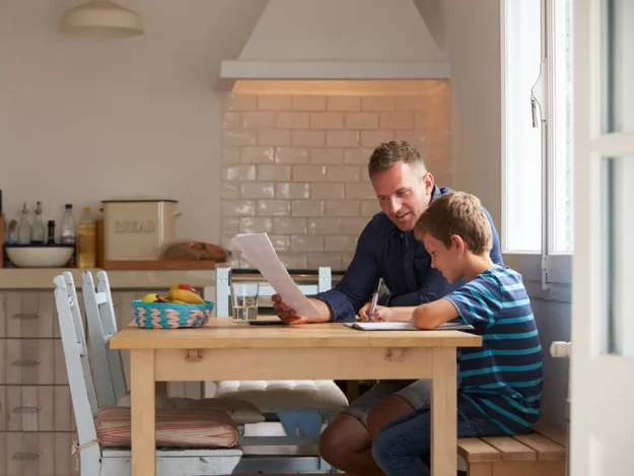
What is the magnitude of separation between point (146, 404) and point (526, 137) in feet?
6.09

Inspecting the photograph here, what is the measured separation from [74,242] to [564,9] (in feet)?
9.77

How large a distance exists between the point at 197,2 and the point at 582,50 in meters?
3.81

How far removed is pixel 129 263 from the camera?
493 cm

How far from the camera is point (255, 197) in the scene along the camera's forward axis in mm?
5500

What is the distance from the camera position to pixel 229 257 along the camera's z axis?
541 cm

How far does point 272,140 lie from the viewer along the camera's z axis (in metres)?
5.49

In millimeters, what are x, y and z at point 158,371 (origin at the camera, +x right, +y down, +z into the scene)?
(-402, 340, 2568)

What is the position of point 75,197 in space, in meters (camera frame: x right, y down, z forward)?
(-1.29, -0.22, 5.41)

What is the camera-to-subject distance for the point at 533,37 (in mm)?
3711

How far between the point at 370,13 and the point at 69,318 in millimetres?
2654

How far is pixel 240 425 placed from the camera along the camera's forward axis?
3482mm

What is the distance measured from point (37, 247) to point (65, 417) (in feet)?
2.82

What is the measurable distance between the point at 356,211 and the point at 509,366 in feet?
9.22

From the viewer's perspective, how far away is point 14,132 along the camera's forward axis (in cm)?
542

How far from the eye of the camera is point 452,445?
2592 mm

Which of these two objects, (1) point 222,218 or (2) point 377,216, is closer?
(2) point 377,216

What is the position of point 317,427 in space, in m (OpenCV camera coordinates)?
(0.00, 0.79, 4.22)

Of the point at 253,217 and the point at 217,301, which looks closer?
the point at 217,301

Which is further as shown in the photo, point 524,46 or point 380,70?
point 380,70

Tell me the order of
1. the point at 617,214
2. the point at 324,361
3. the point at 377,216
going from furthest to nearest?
the point at 377,216 → the point at 324,361 → the point at 617,214

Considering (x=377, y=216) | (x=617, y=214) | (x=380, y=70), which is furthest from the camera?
(x=380, y=70)

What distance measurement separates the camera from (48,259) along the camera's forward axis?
5062mm
